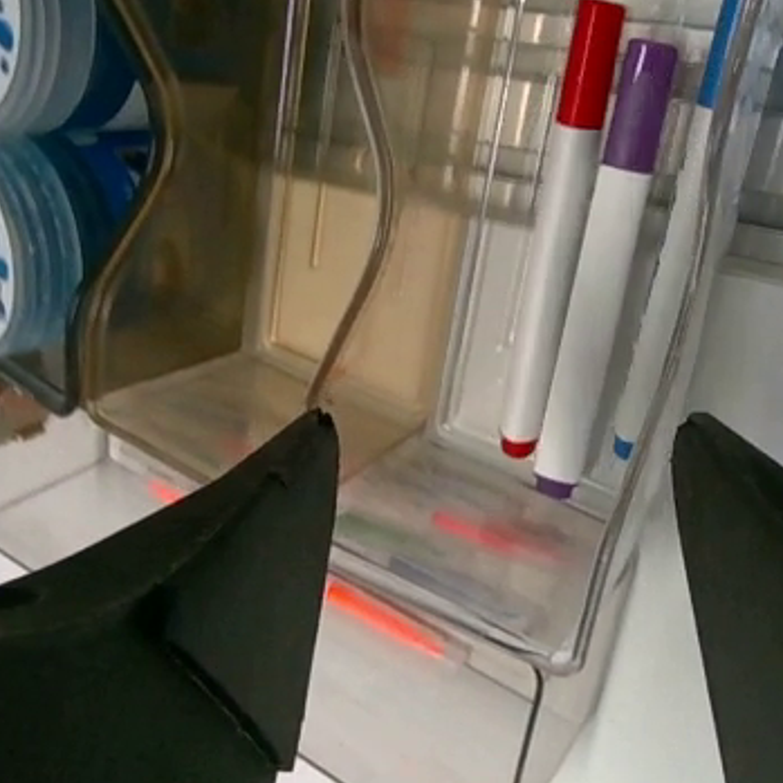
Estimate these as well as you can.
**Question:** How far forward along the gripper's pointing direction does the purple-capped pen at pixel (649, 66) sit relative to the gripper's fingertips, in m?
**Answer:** Approximately 0.095 metres

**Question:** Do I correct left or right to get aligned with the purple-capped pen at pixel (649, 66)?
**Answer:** Right

